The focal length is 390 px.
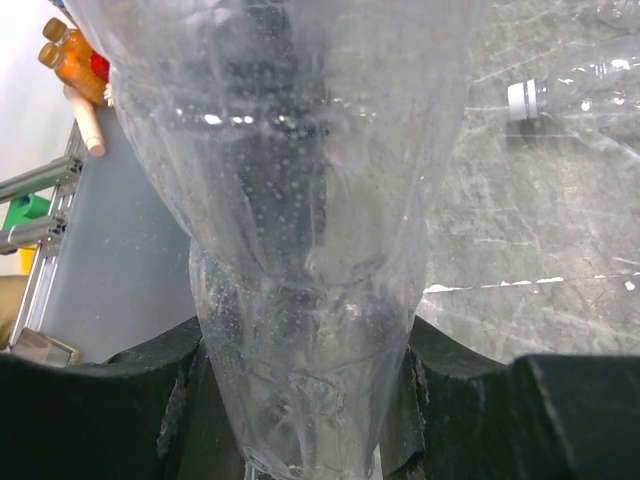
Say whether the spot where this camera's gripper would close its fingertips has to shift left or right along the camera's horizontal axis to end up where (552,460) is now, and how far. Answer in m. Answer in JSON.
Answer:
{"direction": "right", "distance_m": 0.023}

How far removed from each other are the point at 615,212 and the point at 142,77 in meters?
0.347

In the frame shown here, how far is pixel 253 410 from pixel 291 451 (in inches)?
0.51

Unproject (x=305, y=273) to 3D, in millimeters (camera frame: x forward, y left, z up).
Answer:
(77, 4, -7)

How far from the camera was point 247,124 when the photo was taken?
0.226 ft

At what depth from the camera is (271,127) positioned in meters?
0.069

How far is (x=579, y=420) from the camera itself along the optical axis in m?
0.030

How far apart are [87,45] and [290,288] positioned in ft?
2.728

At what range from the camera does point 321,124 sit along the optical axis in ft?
0.231

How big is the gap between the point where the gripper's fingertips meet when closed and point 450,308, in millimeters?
222

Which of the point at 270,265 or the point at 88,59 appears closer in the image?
the point at 270,265

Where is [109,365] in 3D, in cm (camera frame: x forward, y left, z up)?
(7.0, 3.9, -2.3)

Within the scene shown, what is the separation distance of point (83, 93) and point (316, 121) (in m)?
0.824

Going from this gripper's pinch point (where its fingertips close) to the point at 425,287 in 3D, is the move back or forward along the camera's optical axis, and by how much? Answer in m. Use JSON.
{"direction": "forward", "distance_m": 0.203}

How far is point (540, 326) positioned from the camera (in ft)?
0.988

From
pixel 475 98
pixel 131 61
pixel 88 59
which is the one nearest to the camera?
pixel 131 61

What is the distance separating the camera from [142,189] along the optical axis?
0.598m

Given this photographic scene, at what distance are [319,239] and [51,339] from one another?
2.103 ft

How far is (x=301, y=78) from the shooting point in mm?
69

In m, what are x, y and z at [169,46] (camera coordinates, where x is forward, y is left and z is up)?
(0.068, 0.028, 0.033)

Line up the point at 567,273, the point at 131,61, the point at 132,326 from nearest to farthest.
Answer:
the point at 131,61 < the point at 567,273 < the point at 132,326

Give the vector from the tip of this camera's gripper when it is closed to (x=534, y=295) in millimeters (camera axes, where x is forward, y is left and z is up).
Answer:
(161, -170, -27)

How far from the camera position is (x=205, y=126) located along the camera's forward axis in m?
0.070

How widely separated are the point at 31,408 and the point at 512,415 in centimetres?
4.9

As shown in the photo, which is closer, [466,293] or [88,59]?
[466,293]

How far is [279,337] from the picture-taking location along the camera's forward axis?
0.263 feet

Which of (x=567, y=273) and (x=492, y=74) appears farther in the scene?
(x=492, y=74)
